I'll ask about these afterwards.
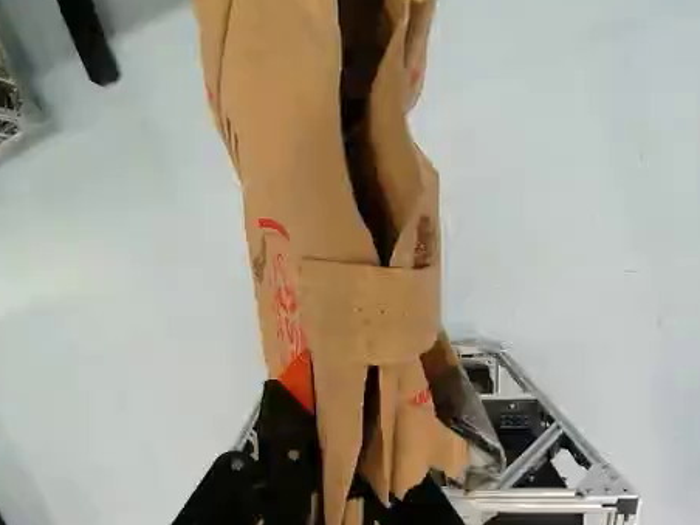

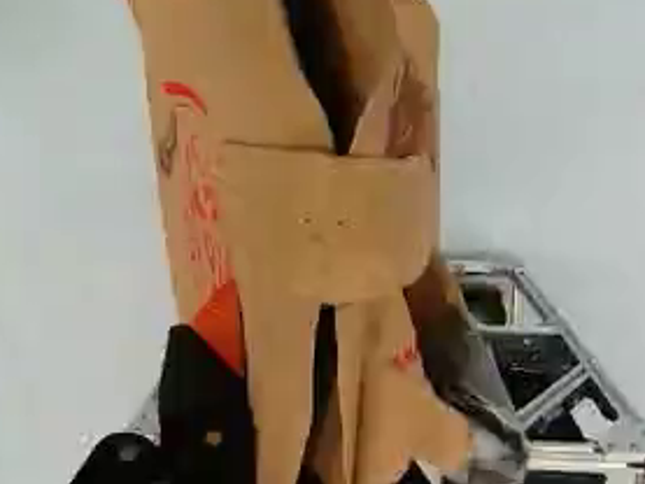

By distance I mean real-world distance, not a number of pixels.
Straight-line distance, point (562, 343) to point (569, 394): 0.13 m.
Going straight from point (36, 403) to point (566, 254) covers 1.22 m.
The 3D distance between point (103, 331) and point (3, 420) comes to 0.40 m.
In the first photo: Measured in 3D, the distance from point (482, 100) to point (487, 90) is 0.02 m.
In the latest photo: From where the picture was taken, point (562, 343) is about 0.80 m away.
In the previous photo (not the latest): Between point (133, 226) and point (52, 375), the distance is 0.60 m.
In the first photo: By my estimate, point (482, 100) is 0.91 m from the camera.
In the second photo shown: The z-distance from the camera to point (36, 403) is 1.29 m.
